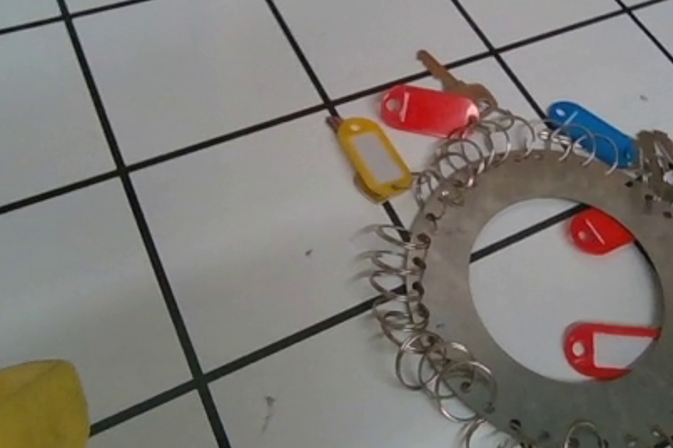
Input: If this image were spun half a turn, would the gripper appear left of the blue tag at (617, 149)?
Output: no
Input: If the gripper pulled the blue tag at (617, 149) sideways toward itself, which way would the blue tag at (617, 149) slide, left or right, from the camera's view?
Output: left
